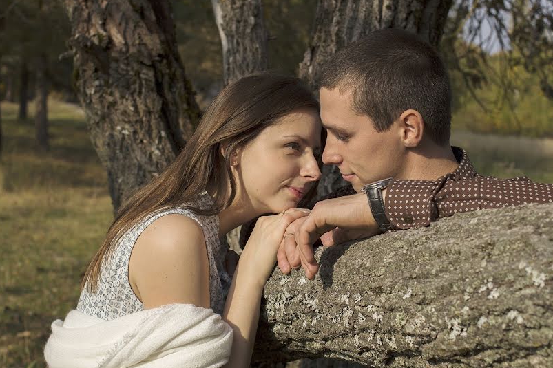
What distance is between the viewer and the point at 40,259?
876 cm

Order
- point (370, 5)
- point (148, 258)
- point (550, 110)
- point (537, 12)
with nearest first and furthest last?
point (148, 258) → point (370, 5) → point (537, 12) → point (550, 110)

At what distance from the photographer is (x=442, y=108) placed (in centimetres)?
223

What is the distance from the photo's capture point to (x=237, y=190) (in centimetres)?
250

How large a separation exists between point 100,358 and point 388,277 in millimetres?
932

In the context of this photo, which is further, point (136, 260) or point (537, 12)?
point (537, 12)

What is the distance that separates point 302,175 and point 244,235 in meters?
0.58

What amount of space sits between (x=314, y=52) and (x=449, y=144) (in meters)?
0.97

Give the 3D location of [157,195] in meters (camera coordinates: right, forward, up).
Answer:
(-0.43, 2.40, -0.04)

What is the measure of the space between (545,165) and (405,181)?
59.7ft

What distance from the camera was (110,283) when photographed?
222 centimetres

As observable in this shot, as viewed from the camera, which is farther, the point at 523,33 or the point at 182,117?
the point at 523,33

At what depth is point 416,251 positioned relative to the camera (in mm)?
1675

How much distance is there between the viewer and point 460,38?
6.47 m

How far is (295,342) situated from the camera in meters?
2.10

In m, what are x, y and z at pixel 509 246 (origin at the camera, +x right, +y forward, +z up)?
(0.51, 1.46, -0.14)

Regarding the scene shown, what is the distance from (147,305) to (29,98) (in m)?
52.3

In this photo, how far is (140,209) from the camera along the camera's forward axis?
233 cm

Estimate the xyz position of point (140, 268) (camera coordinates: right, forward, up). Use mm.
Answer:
(-435, 2132, -270)

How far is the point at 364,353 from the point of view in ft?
6.10

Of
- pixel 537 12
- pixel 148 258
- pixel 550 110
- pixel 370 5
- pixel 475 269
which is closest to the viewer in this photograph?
pixel 475 269

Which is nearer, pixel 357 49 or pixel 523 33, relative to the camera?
pixel 357 49

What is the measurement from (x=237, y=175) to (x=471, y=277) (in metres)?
1.16
